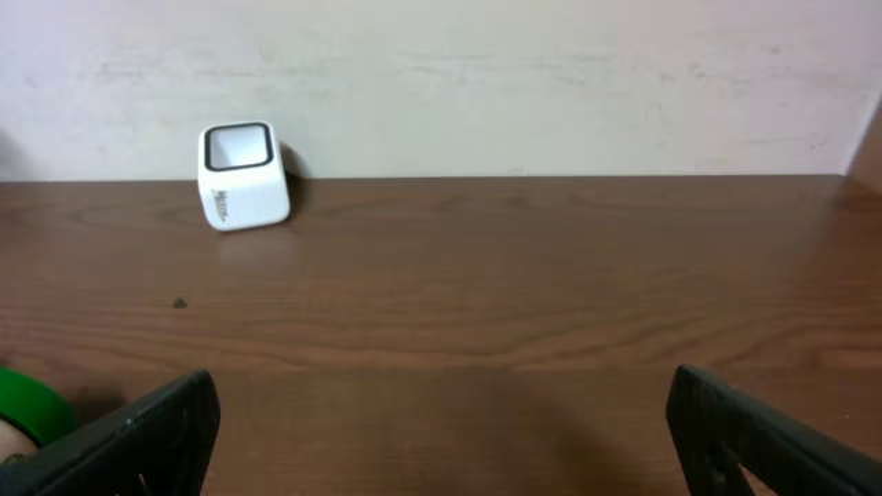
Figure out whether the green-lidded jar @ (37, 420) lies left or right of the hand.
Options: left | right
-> left
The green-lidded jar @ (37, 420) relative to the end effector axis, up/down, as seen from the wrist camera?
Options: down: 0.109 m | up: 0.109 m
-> down: 0.109 m
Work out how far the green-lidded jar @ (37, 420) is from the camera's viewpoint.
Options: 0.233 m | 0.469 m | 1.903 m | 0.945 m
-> 0.233 m
